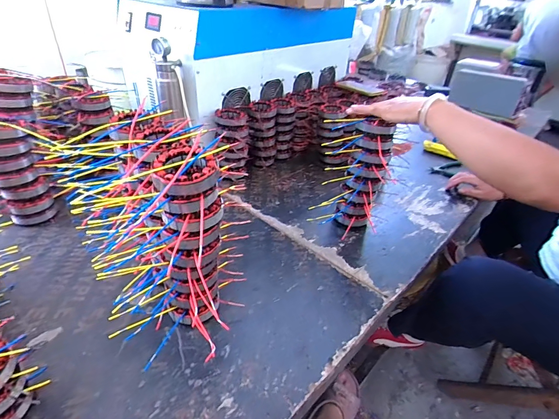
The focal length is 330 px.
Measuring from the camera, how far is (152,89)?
997 mm

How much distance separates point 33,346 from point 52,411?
0.121m

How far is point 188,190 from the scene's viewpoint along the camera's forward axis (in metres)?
0.436

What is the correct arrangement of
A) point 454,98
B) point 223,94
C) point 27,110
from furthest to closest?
point 454,98
point 223,94
point 27,110

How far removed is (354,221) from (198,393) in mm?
500

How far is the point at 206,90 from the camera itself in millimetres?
865

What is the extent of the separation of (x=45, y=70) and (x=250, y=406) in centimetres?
152.1

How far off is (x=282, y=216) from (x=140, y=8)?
68.2cm

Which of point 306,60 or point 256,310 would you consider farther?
point 306,60

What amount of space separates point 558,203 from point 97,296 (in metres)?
0.808

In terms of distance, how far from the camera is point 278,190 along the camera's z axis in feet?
3.111

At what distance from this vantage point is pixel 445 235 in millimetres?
803

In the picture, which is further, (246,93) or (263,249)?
(246,93)

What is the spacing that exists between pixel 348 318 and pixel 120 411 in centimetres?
37.7

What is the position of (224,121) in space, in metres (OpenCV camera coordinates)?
(-0.148, -0.234, 0.892)

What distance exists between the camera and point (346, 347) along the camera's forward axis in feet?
1.801

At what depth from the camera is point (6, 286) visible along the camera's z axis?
607 mm

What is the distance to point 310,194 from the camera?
93.5cm

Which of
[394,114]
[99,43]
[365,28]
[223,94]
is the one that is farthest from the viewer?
[365,28]

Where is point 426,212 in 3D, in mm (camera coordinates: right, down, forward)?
(393, 9, 896)

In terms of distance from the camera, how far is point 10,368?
0.405 meters

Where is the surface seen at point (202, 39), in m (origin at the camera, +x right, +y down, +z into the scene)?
(-0.186, -0.409, 0.804)

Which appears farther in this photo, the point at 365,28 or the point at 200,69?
the point at 365,28
